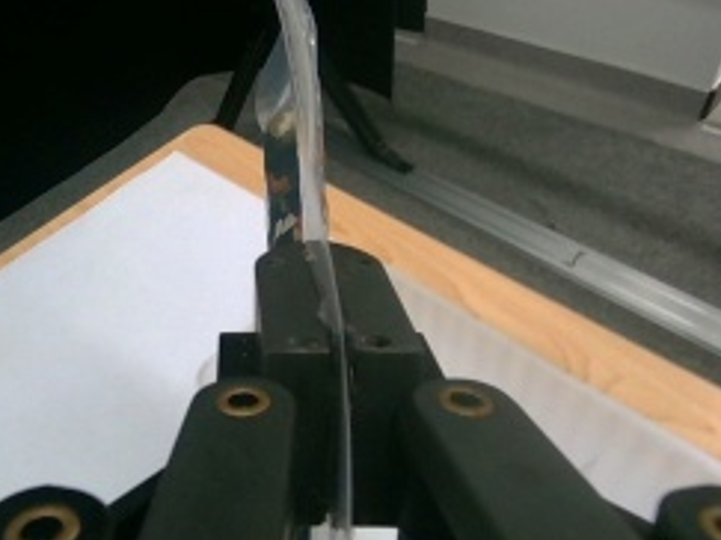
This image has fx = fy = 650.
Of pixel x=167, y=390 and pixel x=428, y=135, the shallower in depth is pixel x=167, y=390.
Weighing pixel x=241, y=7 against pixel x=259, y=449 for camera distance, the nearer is pixel x=259, y=449.
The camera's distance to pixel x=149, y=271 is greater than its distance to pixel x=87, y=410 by 9 centimeters.
